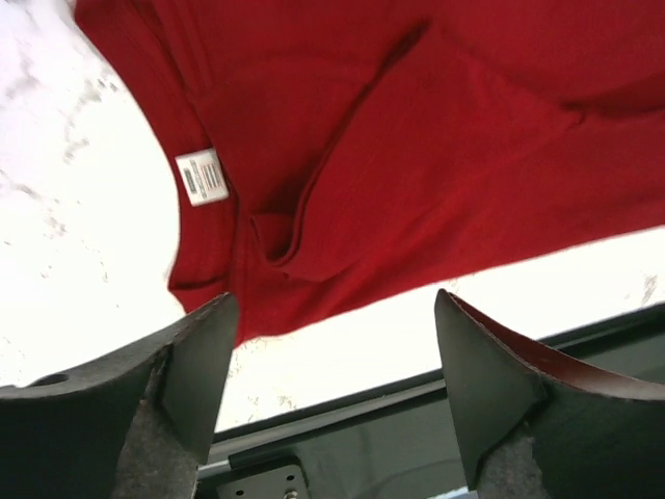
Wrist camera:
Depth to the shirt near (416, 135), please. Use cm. ~23.4 cm
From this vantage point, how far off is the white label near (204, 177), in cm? ~22.2 cm
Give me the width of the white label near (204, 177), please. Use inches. ~0.8 in
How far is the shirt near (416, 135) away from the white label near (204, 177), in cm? ~12.1 cm
